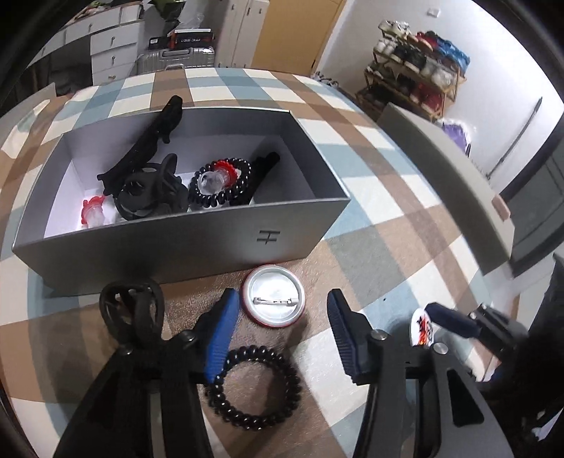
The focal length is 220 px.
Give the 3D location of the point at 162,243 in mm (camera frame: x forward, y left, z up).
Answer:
(88, 55, -1)

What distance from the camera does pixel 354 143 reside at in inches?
11.22

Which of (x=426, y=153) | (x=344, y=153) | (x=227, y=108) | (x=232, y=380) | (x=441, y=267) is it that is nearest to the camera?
(x=232, y=380)

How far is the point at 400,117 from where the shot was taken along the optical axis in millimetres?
370

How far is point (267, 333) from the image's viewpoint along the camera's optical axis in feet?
0.403

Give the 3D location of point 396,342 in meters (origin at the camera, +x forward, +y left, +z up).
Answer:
(0.069, -0.044, -0.039)

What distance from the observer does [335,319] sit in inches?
3.94

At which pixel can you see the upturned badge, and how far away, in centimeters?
(271,296), 13.3 centimeters

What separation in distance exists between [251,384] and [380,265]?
140mm

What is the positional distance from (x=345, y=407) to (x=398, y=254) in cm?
14.6

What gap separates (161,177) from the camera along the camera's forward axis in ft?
0.365

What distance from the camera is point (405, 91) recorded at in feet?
3.279

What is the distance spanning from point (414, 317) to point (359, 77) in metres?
2.158

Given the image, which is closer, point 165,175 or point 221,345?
point 221,345

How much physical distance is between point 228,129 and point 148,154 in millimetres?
63

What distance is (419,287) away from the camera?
0.178m

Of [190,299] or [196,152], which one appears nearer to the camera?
[190,299]

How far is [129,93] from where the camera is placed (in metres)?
0.225
